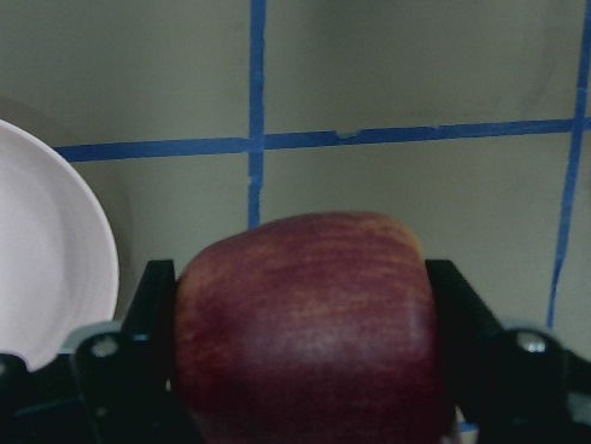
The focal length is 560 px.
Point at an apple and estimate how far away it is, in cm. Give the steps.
Pixel: (305, 344)
Edges: (175, 328), (436, 328)
Apparent size = 436 - 175 = 261 px
Physical size ~ 6.3 cm
Depth = focal length * physical size / apparent size = 560 * 6.3 / 261 = 13.5 cm
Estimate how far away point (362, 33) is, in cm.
35.5
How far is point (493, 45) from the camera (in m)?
0.379
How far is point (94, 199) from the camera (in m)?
0.308
